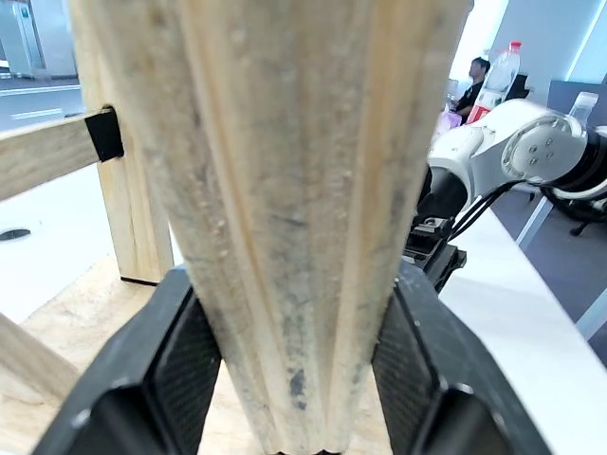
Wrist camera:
the surface at (533, 295) camera distance = 316 mm
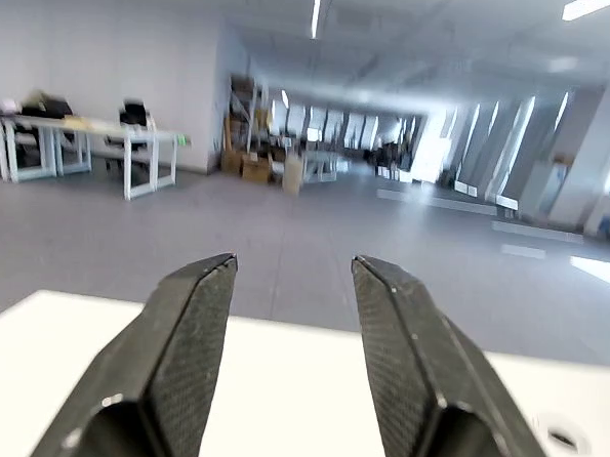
the surface at (158, 349) camera distance = 55 mm
